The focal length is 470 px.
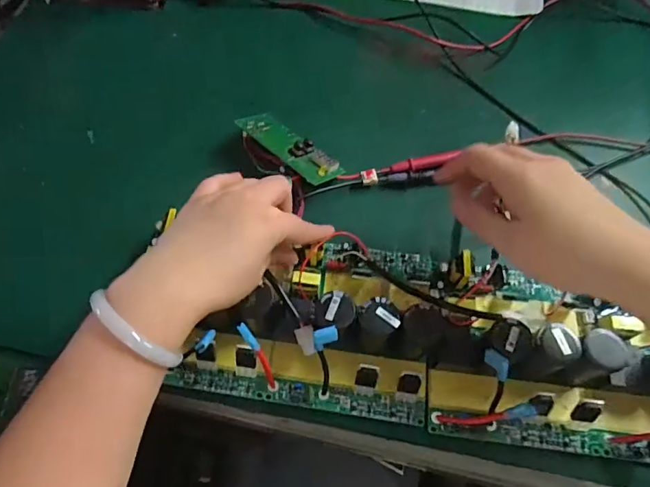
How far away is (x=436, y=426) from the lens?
35.6 centimetres

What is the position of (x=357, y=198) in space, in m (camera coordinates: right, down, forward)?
(0.030, -0.042, 0.445)

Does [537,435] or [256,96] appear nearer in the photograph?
[537,435]

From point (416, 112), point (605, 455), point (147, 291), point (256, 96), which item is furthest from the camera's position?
point (256, 96)

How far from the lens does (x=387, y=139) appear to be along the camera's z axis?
0.518 m

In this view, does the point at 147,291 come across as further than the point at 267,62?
No

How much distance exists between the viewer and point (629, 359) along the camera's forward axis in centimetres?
35.5

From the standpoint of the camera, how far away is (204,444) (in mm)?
859

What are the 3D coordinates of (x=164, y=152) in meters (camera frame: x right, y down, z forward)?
(-0.199, -0.113, 0.570)

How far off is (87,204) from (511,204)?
45.5 centimetres

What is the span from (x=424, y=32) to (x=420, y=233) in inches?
8.99

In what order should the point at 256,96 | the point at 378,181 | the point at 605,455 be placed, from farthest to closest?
the point at 256,96 → the point at 378,181 → the point at 605,455

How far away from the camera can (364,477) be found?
473 millimetres

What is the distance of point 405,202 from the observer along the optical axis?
1.451 feet

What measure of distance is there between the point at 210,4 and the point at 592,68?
0.441 metres

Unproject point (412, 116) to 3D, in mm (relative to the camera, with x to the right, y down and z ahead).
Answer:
(93, -136, 512)

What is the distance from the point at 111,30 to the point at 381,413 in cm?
51.4

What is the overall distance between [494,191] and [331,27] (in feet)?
1.085

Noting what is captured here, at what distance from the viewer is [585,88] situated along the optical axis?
55.2cm

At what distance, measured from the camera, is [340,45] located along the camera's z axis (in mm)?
539

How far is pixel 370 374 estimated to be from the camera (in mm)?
349

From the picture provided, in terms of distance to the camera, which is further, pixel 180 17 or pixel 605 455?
pixel 180 17

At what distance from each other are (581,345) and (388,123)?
0.293 m
